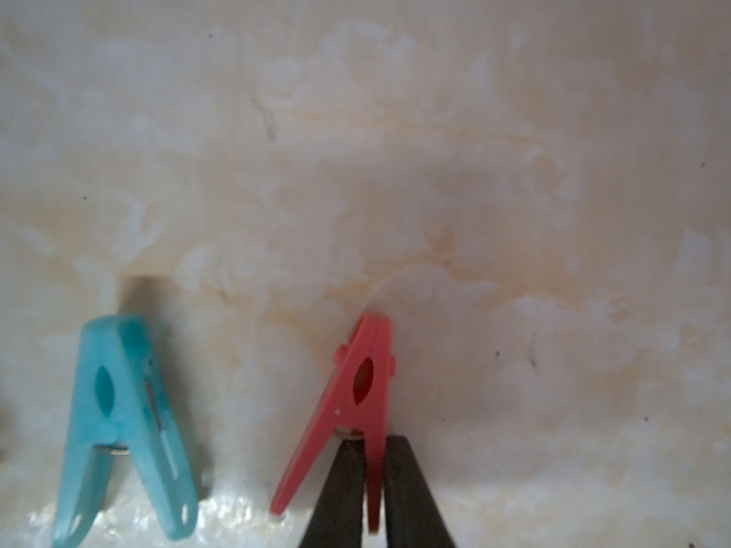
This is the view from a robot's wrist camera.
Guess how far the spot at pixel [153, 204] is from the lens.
Roughly 8.8cm.
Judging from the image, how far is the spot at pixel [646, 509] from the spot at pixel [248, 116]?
Roughly 17.0cm.
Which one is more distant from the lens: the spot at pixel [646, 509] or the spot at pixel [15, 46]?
The spot at pixel [646, 509].
